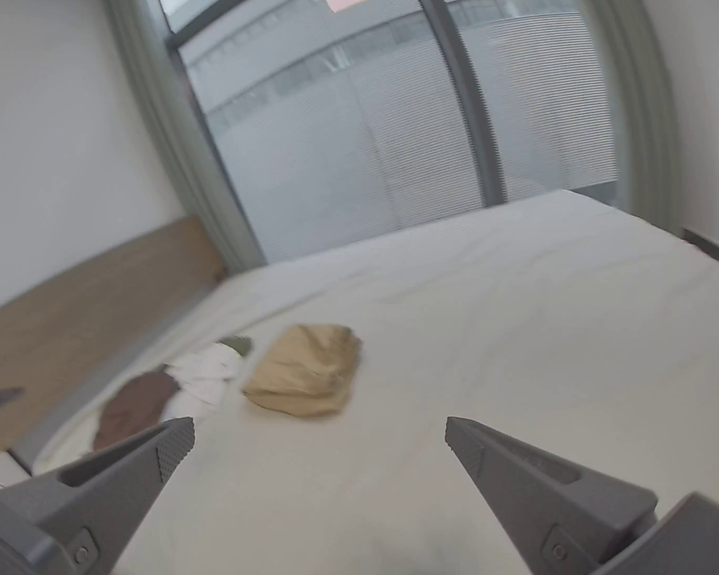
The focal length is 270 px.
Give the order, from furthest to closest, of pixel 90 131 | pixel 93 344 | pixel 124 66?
pixel 124 66
pixel 90 131
pixel 93 344

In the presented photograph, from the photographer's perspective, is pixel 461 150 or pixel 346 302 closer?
pixel 346 302

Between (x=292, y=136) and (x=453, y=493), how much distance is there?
1577 mm

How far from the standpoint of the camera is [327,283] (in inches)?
38.74

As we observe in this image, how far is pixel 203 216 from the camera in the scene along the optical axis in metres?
1.423

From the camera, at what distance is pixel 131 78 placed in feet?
3.319

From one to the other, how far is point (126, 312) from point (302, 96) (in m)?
1.371

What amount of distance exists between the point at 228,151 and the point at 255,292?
0.949 m

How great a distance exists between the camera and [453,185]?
1.351 meters

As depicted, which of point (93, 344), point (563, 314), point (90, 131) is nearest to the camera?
point (563, 314)

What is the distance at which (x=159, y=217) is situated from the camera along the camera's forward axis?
124.1 cm

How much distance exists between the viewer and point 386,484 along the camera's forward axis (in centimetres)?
31.5

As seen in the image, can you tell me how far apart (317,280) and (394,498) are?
2.658 ft

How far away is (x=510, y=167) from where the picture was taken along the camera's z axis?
1193 millimetres

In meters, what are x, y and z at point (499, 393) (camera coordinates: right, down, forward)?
(0.217, 0.159, 0.384)

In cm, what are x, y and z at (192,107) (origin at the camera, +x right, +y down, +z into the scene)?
(-93.3, -106.0, 120.4)

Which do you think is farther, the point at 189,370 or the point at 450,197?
the point at 450,197

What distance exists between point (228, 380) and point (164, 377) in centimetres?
21.3

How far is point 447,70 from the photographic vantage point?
1.099 meters

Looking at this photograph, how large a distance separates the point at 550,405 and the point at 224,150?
1812 mm

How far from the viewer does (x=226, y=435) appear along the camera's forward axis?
458 mm

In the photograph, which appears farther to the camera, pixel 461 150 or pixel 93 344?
pixel 461 150

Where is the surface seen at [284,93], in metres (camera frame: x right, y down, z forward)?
(-0.374, -1.046, 1.229)
